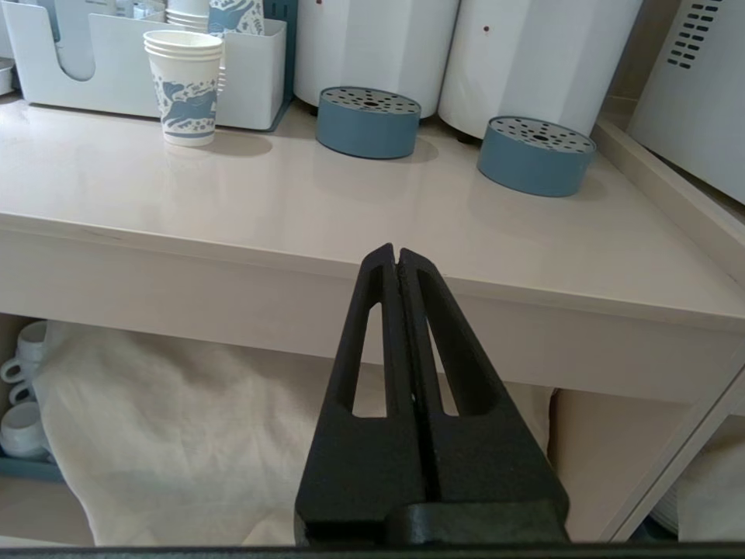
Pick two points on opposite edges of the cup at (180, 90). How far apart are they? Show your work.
True size ~ 10.8 cm
Edges: (179, 145), (183, 31)
Apparent size = sqrt((183 - 179)**2 + (145 - 31)**2) = 114 px
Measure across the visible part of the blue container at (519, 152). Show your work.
True size ~ 11.3 cm
Edges: (482, 143), (587, 170)
Apparent size = sqrt((587 - 482)**2 + (170 - 143)**2) = 108 px
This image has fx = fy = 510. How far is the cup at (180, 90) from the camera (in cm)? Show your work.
Distance = focal length * true size / apparent size = 510 * 10.8 / 114 = 48.3 cm
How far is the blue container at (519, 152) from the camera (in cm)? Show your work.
Distance = focal length * true size / apparent size = 510 * 11.3 / 108 = 53.4 cm
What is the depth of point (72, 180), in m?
0.43
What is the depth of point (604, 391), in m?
0.45
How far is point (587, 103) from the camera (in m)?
0.61
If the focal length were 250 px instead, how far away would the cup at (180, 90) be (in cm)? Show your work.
Distance = focal length * true size / apparent size = 250 * 10.8 / 114 = 23.7 cm
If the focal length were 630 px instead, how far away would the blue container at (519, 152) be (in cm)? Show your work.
Distance = focal length * true size / apparent size = 630 * 11.3 / 108 = 65.9 cm
